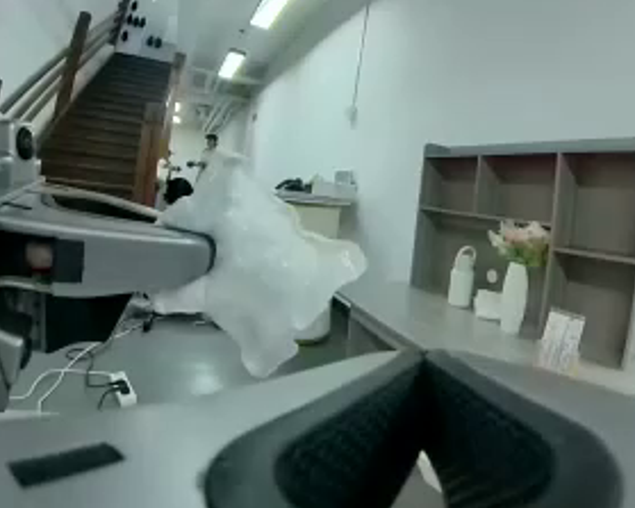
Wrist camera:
[INFO] the spot at pixel (592,85) depth: 69.9 cm
[INFO] farther from camera (the spot at pixel (586,83) vs the spot at pixel (483,142)): the spot at pixel (483,142)
[INFO] the spot at pixel (506,162) farther than the spot at pixel (212,231) by: 83.5 cm
[INFO] 3D dist the spot at pixel (483,142) to the spot at pixel (212,231): 122.0 cm
[INFO] camera-to-spot at pixel (474,331) distance: 92.4 cm
[INFO] the spot at pixel (388,317) camera range: 104.2 cm
[INFO] the spot at pixel (474,331)–the spot at pixel (388,317) distance: 26.1 cm
[INFO] direct distance the spot at pixel (586,83)–the spot at pixel (506,162): 38.5 cm
